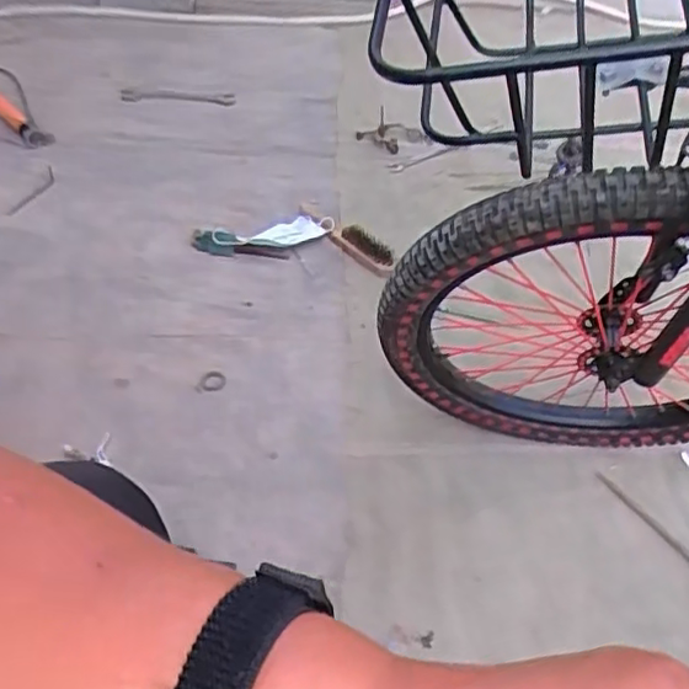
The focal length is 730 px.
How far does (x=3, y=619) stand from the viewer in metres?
0.213

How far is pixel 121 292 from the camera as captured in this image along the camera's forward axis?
119.6 cm

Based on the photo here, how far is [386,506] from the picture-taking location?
0.926 metres

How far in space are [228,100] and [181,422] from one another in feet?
2.883

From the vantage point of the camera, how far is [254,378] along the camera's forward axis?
1064 millimetres

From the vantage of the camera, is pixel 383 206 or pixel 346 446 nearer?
pixel 346 446

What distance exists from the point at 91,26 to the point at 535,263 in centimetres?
153.5

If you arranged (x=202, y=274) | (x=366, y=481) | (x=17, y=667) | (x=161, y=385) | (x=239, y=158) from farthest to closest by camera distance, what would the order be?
(x=239, y=158)
(x=202, y=274)
(x=161, y=385)
(x=366, y=481)
(x=17, y=667)

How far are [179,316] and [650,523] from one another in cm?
73.9

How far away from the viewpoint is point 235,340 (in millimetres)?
1101

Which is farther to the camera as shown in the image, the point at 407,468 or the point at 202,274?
the point at 202,274

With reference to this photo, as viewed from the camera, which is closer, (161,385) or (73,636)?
(73,636)

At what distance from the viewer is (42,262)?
1286 mm

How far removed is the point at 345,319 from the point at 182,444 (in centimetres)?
31.7

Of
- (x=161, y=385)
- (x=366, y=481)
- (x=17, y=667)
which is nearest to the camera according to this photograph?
(x=17, y=667)

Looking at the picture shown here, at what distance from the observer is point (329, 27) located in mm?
1844

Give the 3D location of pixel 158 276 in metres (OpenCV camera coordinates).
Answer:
(-0.303, -0.111, 1.190)

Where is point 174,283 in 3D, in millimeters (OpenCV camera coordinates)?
(-282, -101, 1211)

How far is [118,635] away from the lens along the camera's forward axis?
0.206 meters

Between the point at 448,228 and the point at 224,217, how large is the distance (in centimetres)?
79.5

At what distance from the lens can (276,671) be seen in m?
0.195

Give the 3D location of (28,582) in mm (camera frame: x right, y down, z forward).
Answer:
(-94, 71, 219)

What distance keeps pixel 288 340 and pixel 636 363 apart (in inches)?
21.32
